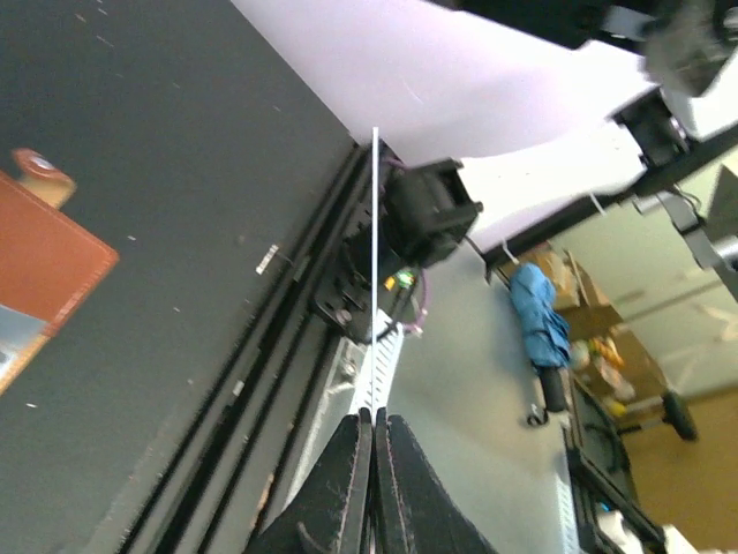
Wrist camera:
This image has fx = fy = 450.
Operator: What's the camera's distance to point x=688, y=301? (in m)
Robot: 3.069m
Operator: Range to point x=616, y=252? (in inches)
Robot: 118.2in
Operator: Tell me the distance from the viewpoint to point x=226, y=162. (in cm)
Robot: 43.6cm
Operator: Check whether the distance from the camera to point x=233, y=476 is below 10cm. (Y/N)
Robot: N
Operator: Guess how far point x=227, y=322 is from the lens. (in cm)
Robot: 35.2cm
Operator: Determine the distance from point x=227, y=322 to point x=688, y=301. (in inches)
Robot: 140.1in
